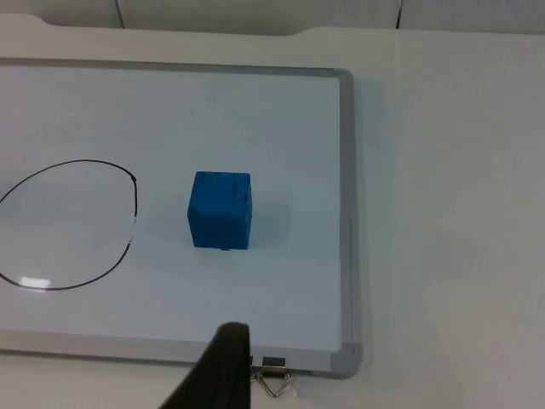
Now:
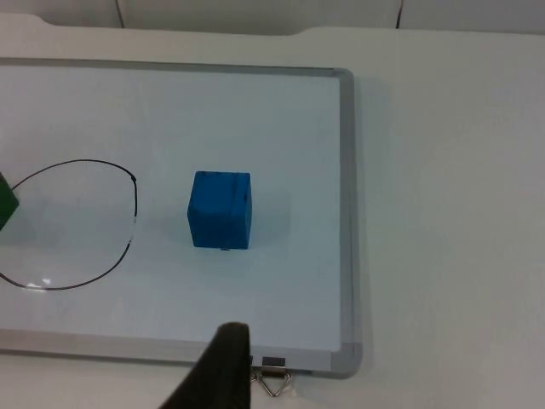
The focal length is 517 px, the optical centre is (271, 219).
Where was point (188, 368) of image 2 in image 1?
[189, 368]
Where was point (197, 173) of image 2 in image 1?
[197, 173]
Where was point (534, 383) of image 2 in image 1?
[534, 383]
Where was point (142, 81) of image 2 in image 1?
[142, 81]
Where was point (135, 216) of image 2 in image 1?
[135, 216]
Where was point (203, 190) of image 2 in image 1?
[203, 190]
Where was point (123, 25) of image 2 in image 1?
[122, 25]
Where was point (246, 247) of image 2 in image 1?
[246, 247]
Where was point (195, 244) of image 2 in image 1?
[195, 245]
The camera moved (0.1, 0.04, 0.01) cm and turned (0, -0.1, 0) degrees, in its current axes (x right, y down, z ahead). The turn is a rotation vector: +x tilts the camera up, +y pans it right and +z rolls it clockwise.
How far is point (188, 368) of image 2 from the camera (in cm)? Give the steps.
Match in image 1: (189, 368)
Lens distortion: small
Corrected for the turn = (189, 368) rotated by (0, 0.1, 0) degrees = (190, 368)
Disparity in x = 190 − 188 = 2 px, too small to triangulate
Estimated depth ≈ 40.8 cm
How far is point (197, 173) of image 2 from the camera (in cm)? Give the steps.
Match in image 1: (197, 173)
Lens distortion: small
Corrected for the turn = (197, 173) rotated by (0, 0.1, 0) degrees = (198, 173)
Disparity in x = 198 − 197 = 1 px, too small to triangulate
Estimated depth ≈ 46.1 cm
